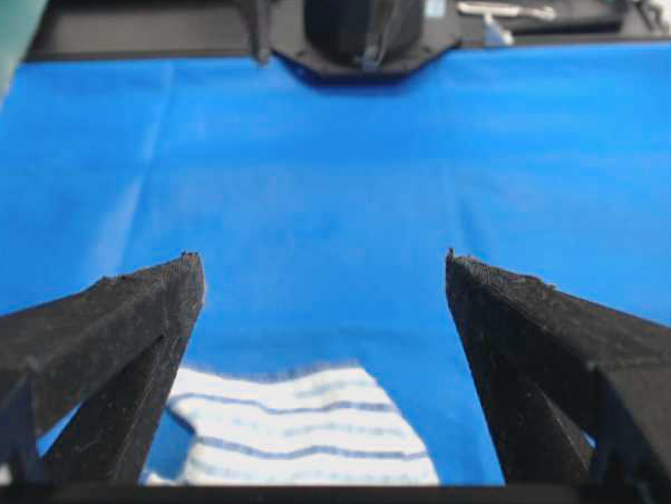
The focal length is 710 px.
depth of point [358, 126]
I'd say 0.684 m.

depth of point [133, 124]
I'd say 0.704 m.

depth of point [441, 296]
I'd say 0.538 m.

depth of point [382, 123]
I'd say 0.687 m.

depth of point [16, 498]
I'd say 0.085 m.

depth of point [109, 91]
I'd say 0.742 m.

